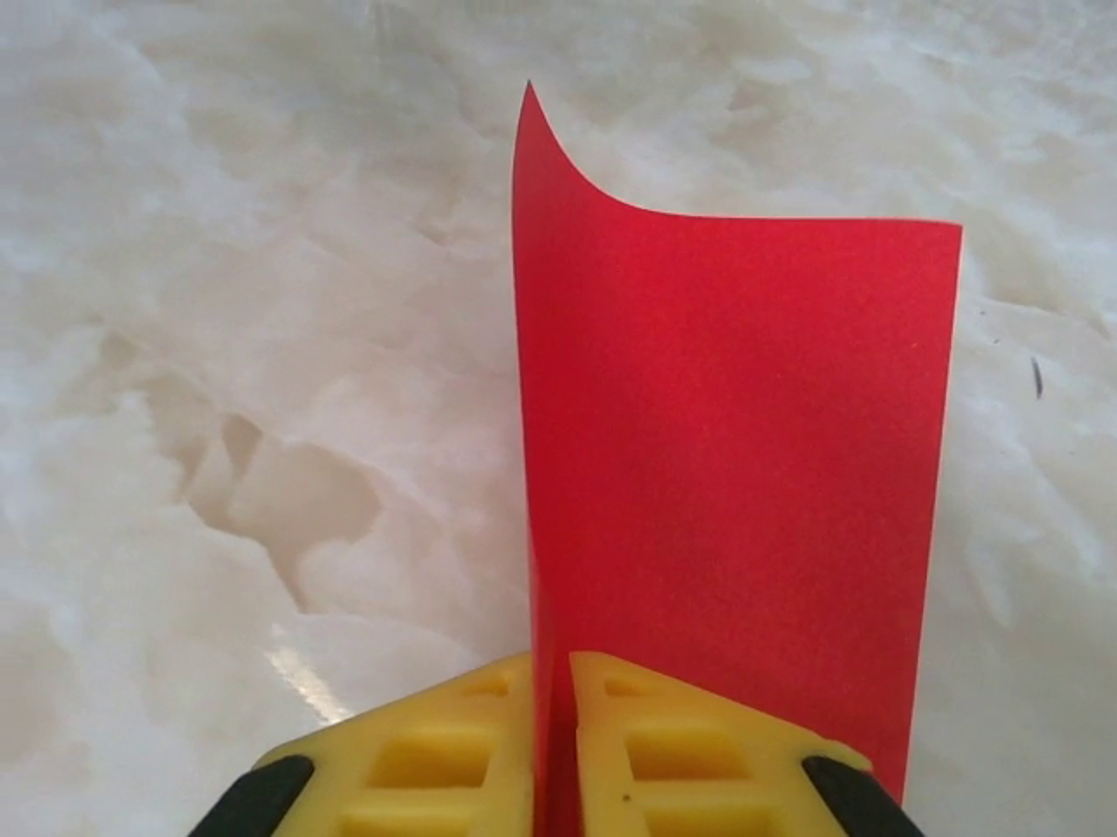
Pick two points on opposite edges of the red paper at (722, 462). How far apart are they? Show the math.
True size ≈ 9.3 cm
Endpoints: (527, 462), (938, 462)
Size in pixels = 938 − 527 = 411 px
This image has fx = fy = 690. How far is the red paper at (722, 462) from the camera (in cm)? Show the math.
Distance = focal length × true size ÷ size in pixels = 690 × 9.3 ÷ 411 = 15.6 cm
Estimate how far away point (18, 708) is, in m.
0.111
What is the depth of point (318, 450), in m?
0.140
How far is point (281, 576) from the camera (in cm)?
12.6
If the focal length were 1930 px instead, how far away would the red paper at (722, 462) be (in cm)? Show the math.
Distance = focal length × true size ÷ size in pixels = 1930 × 9.3 ÷ 411 = 43.7 cm
